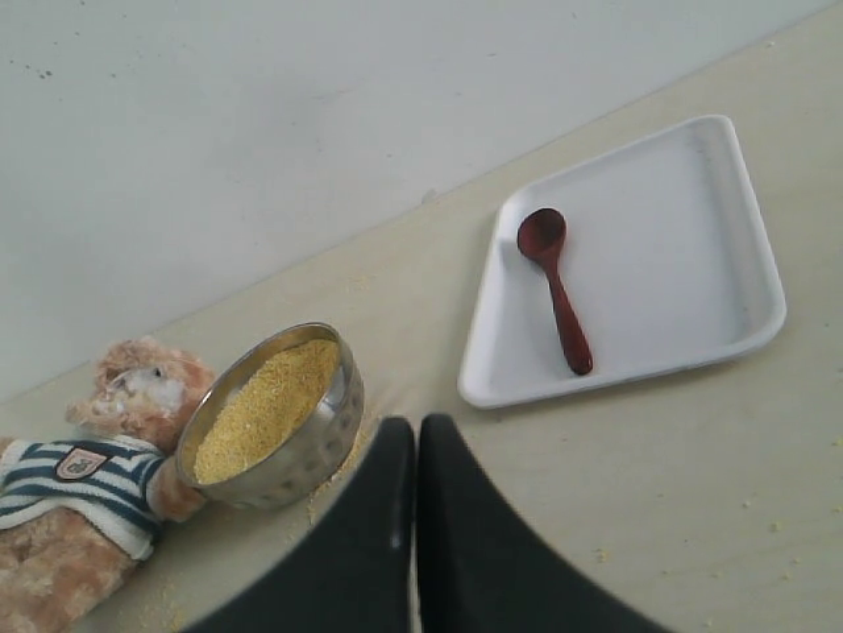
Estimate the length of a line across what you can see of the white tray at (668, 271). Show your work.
Real size ~ 19.4 cm
Opposite edges: (477, 306), (762, 224)
Size in the image = sqrt((762 - 477)**2 + (306 - 224)**2) = 297 px
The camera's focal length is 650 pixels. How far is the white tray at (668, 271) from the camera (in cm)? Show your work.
Depth = focal length * real size / size in the image = 650 * 19.4 / 297 = 42.5 cm
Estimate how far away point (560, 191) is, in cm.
57.1
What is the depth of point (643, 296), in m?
0.411
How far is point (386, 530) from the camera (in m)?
0.079
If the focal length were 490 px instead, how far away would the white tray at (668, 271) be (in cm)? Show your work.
Depth = focal length * real size / size in the image = 490 * 19.4 / 297 = 32.0 cm
